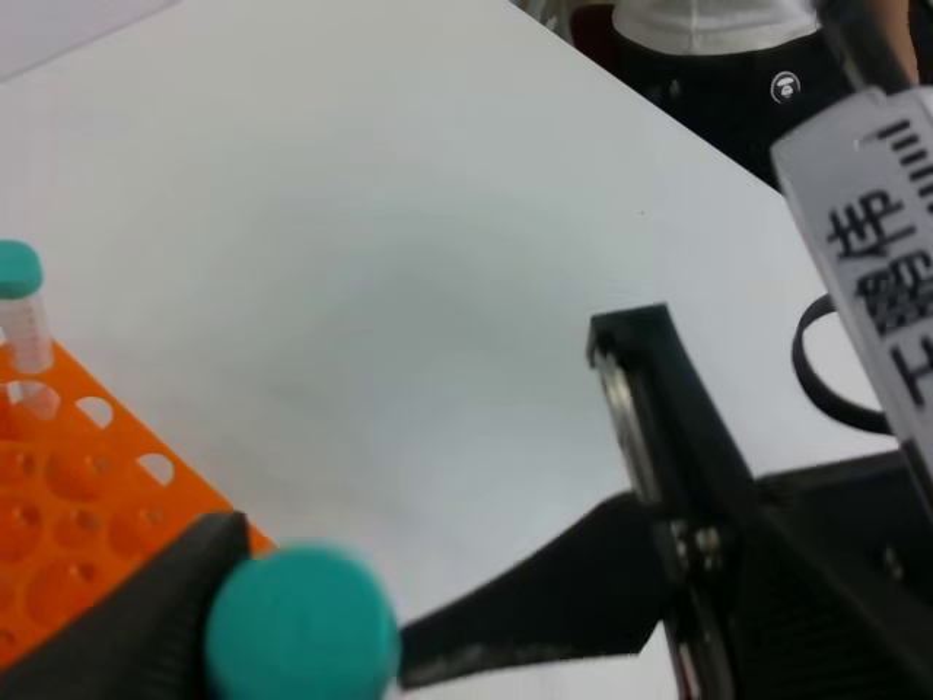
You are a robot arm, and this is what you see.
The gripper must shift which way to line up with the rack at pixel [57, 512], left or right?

Confirmed: left.

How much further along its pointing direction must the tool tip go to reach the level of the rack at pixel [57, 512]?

Something like 7.0 inches.

